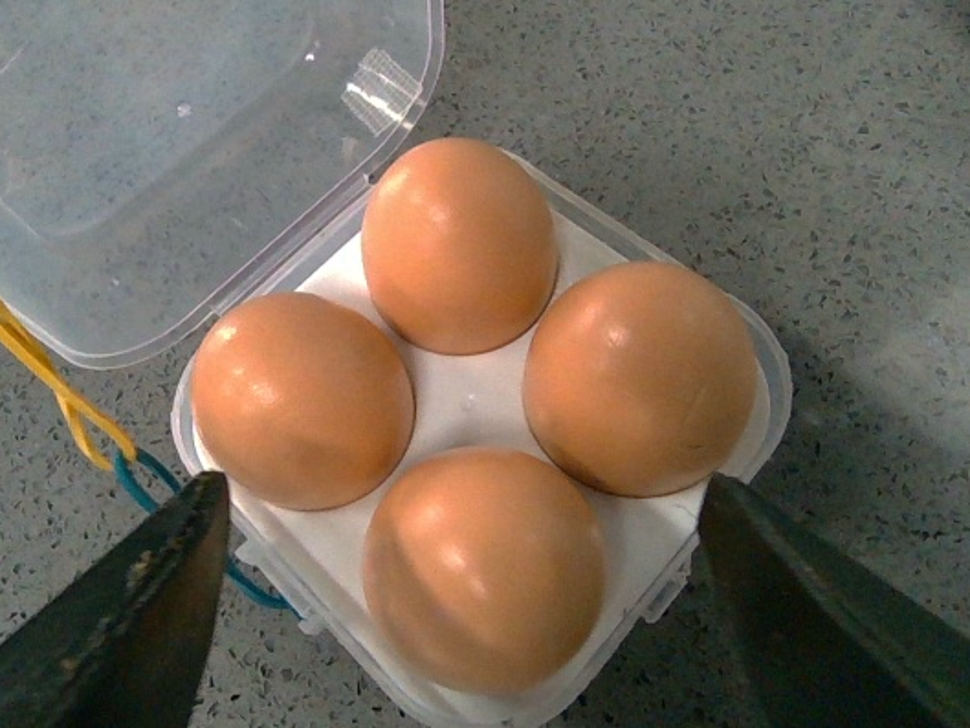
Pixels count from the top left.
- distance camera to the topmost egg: 14.4 cm
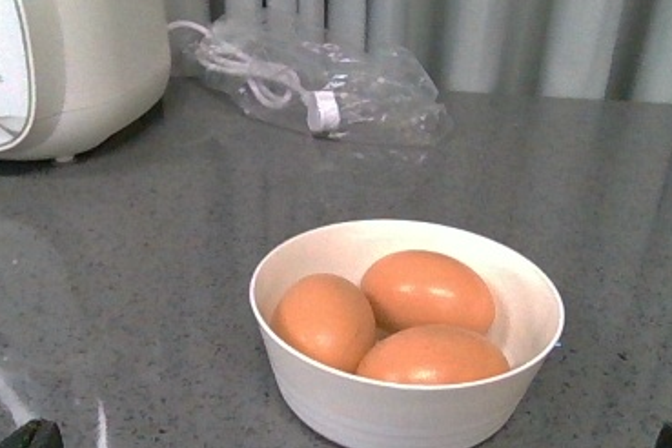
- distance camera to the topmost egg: 29.3 cm
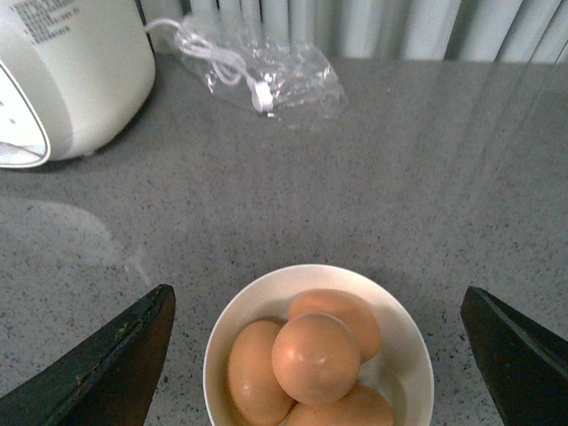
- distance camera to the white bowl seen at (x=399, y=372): 19.3 cm
